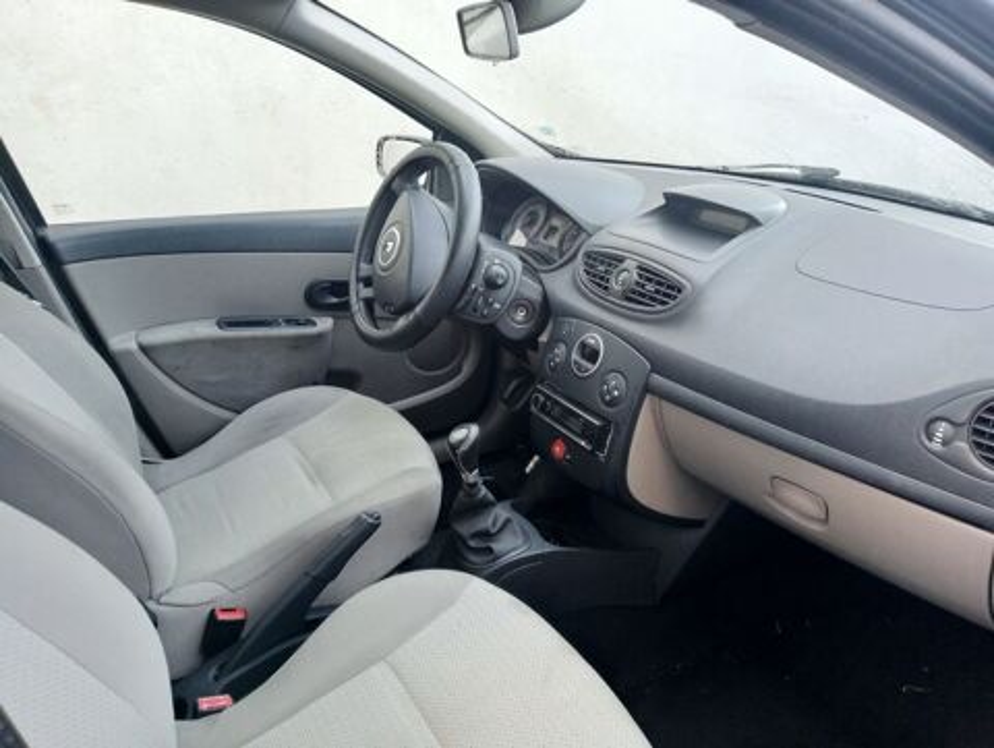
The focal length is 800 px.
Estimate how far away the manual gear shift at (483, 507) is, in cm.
121.1
